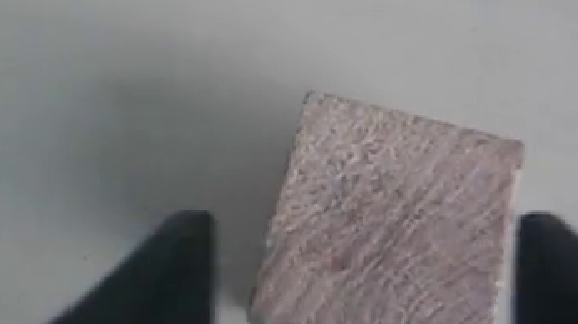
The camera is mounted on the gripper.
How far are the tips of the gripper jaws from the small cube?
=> 4.4 cm
